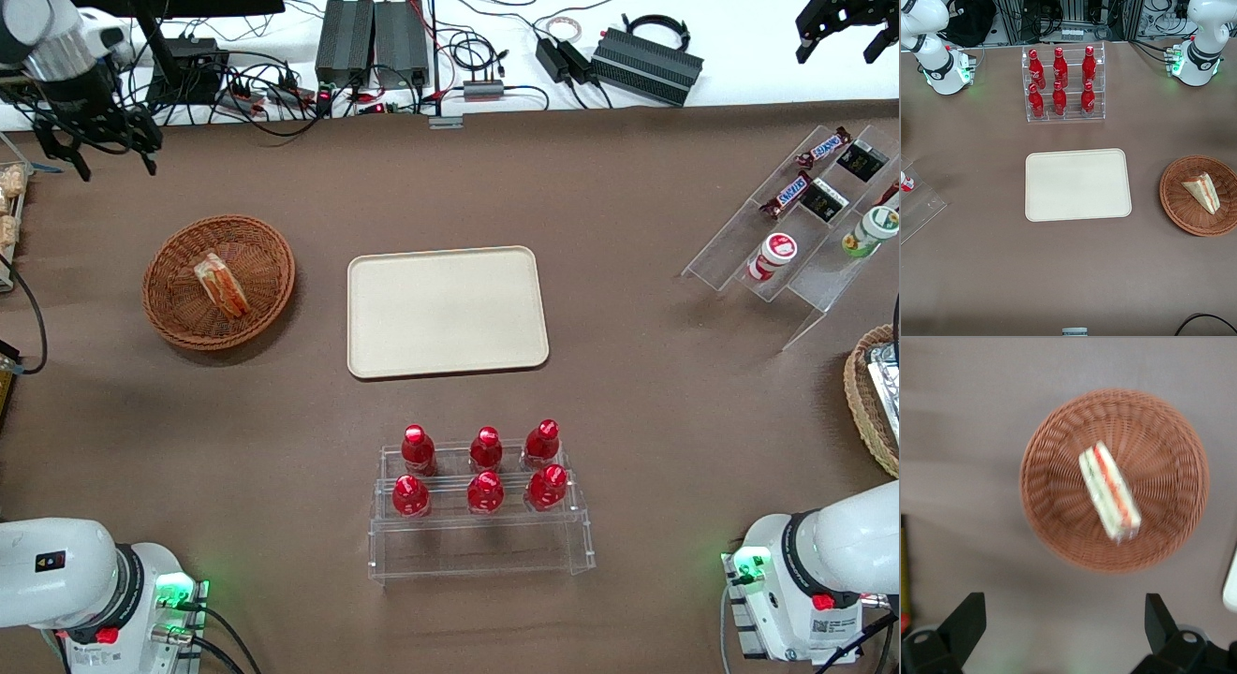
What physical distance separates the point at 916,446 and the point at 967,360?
0.173 m

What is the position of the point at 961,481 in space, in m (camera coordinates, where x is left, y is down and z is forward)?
(0.193, -0.043, 0.505)

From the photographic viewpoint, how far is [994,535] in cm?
52.9

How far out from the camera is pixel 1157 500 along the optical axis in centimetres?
45.4

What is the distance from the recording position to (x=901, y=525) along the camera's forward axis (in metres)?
0.532

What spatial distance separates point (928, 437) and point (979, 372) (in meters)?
0.145

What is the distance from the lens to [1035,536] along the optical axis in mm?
519

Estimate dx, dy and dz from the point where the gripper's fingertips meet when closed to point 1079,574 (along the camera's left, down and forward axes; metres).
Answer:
(-0.023, 0.081, 0.368)

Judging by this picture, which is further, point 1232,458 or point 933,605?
point 933,605

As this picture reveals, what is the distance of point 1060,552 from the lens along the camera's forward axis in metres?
0.464

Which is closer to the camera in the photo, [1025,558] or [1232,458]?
[1232,458]

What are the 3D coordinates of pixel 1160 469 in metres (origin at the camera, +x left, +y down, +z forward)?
(-0.152, -0.061, 0.440)

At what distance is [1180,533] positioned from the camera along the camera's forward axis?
0.427 meters

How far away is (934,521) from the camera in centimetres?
53.6

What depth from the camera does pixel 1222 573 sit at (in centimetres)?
49.2

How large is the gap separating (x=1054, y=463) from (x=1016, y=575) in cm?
24.1

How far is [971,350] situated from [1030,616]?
1.648ft

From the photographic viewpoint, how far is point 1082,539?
49.0 cm

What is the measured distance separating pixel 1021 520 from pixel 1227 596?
41.9 cm

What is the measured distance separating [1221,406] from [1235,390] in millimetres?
29

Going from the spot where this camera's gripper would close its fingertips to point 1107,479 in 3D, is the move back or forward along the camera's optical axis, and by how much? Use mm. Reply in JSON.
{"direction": "forward", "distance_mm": 223}

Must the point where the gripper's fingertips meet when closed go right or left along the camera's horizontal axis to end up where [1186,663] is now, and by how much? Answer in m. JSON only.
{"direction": "right", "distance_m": 0.039}

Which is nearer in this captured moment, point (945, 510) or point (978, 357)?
point (978, 357)

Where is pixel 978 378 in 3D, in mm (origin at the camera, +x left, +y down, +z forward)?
(144, -205, 448)

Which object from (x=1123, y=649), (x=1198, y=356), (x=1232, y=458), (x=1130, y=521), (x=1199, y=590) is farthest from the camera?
(x=1123, y=649)

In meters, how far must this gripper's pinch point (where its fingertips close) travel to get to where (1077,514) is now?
0.324

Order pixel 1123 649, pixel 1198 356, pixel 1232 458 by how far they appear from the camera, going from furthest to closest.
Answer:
pixel 1123 649, pixel 1232 458, pixel 1198 356
